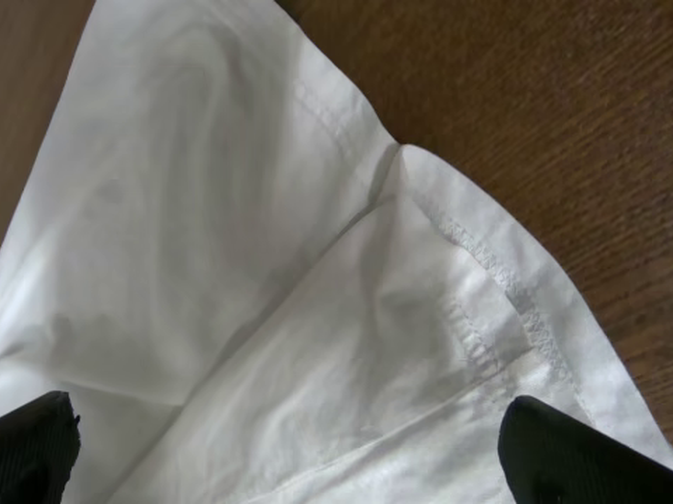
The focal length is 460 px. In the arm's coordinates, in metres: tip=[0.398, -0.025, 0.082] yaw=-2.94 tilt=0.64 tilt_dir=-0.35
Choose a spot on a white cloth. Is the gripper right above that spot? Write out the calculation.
White cloth: pixel (290, 310)
Where the gripper would land: (417, 322)
Gap right in the image ≈ -0.056 m
Gap up in the image ≈ -0.002 m
Image right, in the arm's axes = (cos(yaw), sin(yaw)) = (cos(-2.94), sin(-2.94)) = (-0.980, -0.200)
Image up, in the arm's axes = (-sin(yaw), cos(yaw)) = (0.200, -0.980)
Move = gap right · image right + gap up · image up = -0.056 · (-0.980, -0.200) + (-0.002) · (0.200, -0.980) = (0.054, 0.013) m
Target = tip + move = (0.398, -0.025) + (0.054, 0.013) = (0.452, -0.012) m
Length of the move = √(0.054² + 0.013²) = 0.056 m
Lined up (within 0.02 m)? 0.056 ≥ 0.02, so no
